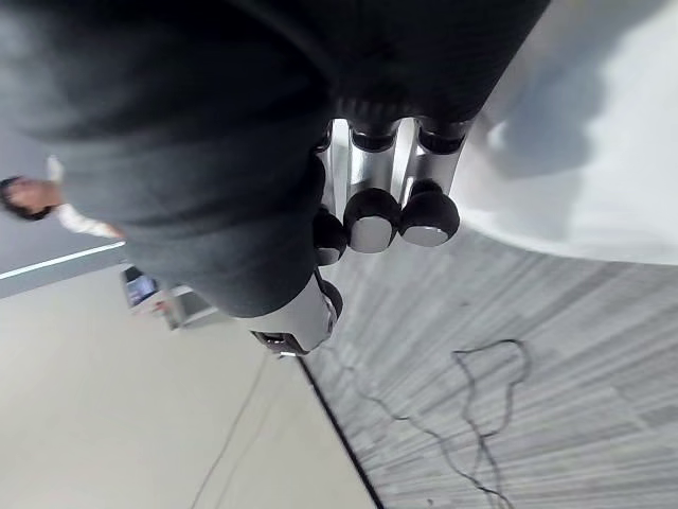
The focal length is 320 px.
**Question:** What depth does the camera see point column 324, row 45 at? Use cm.
**Answer:** 4.8 cm

**Question:** What depth does the camera see point column 413, row 79 at? Use cm.
**Answer:** 6.1 cm

**Question:** What depth does the camera see point column 622, row 167 at? Use cm.
**Answer:** 11.7 cm

**Question:** What depth does the camera see point column 608, row 183 at? Use cm.
**Answer:** 12.4 cm

**Question:** What depth does the camera see point column 645, row 168 at? Use cm.
**Answer:** 11.2 cm

**Question:** What depth does the camera see point column 378, row 81 at? Use cm.
**Answer:** 6.1 cm

**Question:** How far is point column 622, row 167 from point column 645, row 168? Use cm.
**Answer:** 0.7 cm

**Question:** Please report the distance between the lens and point column 297, row 277. Use cm.
**Answer:** 6.9 cm

